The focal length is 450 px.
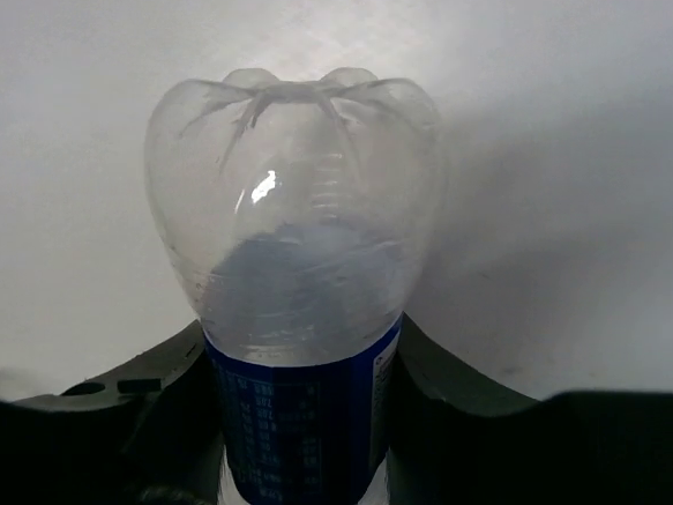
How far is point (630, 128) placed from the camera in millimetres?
132

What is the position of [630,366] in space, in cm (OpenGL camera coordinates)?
(9.8, -3.8, -15.0)

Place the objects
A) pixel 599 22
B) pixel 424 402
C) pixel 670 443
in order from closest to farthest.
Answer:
pixel 670 443 → pixel 424 402 → pixel 599 22

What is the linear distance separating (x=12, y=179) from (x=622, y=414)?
0.681ft

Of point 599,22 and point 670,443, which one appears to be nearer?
point 670,443

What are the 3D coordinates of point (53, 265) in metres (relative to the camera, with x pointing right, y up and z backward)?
(-0.115, -0.005, -0.180)

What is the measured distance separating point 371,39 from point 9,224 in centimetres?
15.8

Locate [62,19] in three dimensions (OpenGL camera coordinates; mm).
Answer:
(-94, 80, -153)

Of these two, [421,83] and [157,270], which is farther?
[157,270]

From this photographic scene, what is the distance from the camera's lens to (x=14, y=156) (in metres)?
0.17

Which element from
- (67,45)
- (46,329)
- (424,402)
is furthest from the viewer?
(46,329)

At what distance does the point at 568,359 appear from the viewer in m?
0.15

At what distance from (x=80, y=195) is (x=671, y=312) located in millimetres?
210

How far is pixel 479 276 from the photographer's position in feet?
0.50

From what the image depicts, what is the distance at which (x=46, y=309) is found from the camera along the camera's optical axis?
0.613 ft

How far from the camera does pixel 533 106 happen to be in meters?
0.14

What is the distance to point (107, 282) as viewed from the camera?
17.8cm

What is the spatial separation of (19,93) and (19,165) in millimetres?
27

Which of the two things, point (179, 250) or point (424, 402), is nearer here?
point (424, 402)

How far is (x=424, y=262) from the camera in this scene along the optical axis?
0.501 feet

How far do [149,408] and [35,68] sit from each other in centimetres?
15.1

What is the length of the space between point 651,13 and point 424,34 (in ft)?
0.20

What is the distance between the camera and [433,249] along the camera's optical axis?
151 millimetres
